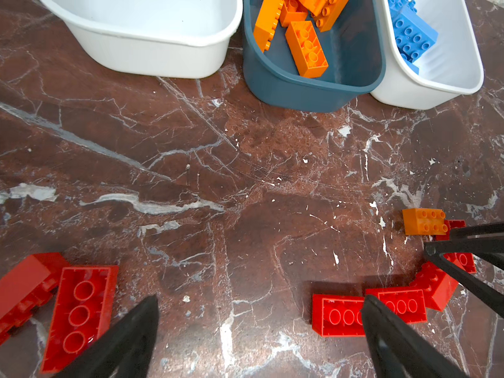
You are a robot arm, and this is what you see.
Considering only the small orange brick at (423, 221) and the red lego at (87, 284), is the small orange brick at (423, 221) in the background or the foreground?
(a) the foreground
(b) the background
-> b
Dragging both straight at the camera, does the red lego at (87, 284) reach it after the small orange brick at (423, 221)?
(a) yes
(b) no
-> b
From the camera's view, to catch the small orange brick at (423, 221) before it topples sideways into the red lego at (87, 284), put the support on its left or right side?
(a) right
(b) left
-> b
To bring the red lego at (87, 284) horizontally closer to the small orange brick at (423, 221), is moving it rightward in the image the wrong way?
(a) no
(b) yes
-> a
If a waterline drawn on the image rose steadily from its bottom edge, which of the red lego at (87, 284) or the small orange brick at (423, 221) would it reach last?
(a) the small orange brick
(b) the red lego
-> a
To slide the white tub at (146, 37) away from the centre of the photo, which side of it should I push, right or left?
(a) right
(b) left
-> a
